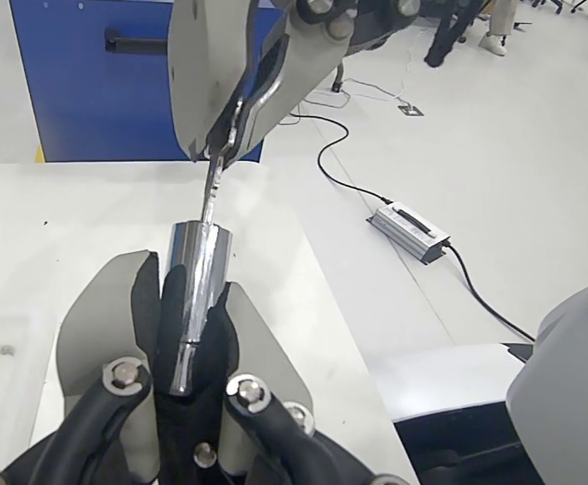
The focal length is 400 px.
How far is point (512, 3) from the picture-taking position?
3.948 meters

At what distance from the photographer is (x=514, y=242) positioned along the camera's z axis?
1.868 metres

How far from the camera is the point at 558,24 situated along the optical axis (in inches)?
216.87

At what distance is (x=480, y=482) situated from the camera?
0.717 meters

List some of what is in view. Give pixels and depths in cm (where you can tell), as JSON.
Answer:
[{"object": "lock", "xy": [198, 287], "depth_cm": 10.8}, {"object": "key", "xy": [211, 191]}]

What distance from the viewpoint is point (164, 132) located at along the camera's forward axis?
68.5cm

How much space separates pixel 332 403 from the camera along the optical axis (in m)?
0.402

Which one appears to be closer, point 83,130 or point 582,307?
point 582,307

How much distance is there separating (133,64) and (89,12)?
0.091 meters

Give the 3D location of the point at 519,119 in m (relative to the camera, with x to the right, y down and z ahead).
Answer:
(1.389, -0.757, 2.930)

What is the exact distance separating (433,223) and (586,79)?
3.071m

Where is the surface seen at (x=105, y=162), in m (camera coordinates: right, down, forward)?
(-0.307, -0.137, 0.626)

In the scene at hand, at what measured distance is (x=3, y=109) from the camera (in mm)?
1766

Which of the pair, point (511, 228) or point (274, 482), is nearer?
point (274, 482)

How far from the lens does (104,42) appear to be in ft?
1.892

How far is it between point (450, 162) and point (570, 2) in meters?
5.317

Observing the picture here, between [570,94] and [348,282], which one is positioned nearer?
[348,282]

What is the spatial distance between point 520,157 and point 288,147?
131.0 cm
